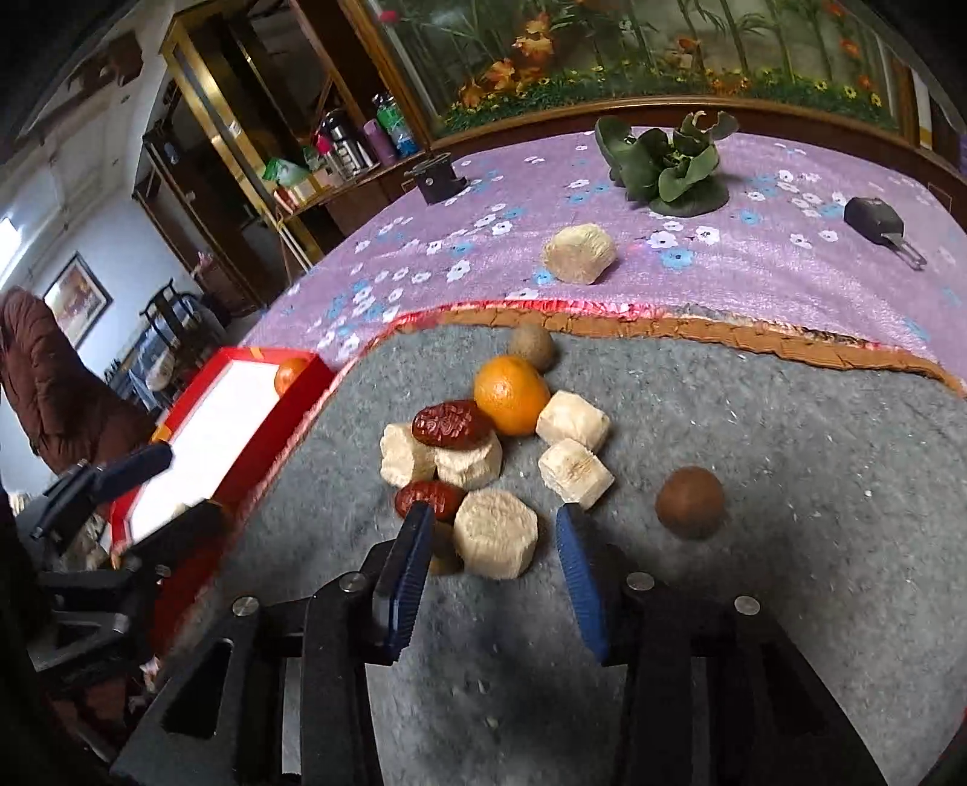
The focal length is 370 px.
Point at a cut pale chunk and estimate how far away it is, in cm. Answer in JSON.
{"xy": [495, 530], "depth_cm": 11.9}
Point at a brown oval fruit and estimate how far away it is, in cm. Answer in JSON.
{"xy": [451, 424], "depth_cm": 14.1}
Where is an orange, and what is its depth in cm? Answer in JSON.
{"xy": [512, 391], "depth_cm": 14.3}
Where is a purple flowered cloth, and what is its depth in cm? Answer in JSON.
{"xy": [777, 255], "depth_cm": 17.4}
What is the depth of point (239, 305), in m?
3.417
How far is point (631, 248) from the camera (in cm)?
22.6
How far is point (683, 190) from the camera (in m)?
0.218
